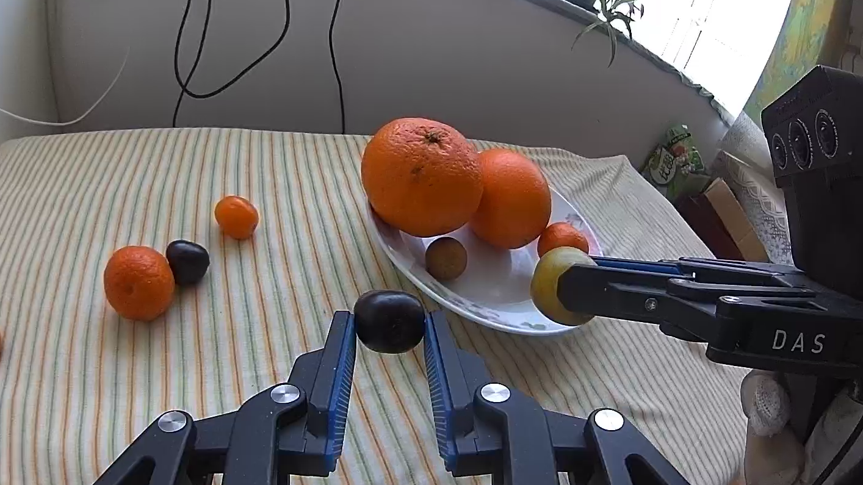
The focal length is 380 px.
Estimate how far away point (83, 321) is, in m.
0.15
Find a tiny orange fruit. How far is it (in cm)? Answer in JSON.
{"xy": [237, 216], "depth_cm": 21.3}
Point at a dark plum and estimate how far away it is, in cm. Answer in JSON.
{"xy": [390, 321], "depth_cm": 11.5}
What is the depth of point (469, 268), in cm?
24.4
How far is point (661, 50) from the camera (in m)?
1.49
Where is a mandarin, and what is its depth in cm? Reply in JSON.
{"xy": [138, 283], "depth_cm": 15.0}
